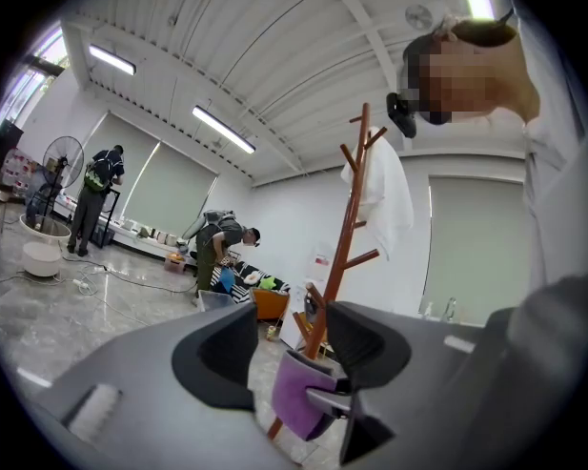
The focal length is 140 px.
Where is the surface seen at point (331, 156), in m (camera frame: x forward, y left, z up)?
(2.243, -0.638, 1.343)

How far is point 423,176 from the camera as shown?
1.375 m

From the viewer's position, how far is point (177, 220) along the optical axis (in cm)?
281.4

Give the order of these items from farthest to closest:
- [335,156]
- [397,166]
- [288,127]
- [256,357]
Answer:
1. [335,156]
2. [288,127]
3. [256,357]
4. [397,166]

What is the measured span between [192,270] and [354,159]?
11.988 ft

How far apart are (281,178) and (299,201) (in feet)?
2.790

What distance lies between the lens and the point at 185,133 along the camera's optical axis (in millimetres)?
2420

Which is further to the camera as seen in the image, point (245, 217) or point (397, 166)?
point (245, 217)

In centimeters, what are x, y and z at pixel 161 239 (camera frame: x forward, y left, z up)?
(249.1, 290.4, -11.2)

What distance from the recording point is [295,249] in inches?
89.87

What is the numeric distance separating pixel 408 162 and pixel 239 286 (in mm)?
3026

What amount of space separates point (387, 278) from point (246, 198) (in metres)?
3.787

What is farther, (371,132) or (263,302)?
(263,302)

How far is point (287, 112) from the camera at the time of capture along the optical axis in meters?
1.627

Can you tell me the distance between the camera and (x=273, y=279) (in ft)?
7.090

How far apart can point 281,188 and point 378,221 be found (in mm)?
2982

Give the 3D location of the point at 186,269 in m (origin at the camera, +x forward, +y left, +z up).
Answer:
(2.710, 2.386, -0.768)

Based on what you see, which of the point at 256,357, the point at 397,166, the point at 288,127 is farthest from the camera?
the point at 288,127

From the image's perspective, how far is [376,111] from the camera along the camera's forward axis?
1.216 meters

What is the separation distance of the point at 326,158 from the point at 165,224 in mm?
3670

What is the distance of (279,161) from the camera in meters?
2.822

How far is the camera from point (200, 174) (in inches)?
119.75

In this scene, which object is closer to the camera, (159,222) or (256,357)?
(256,357)
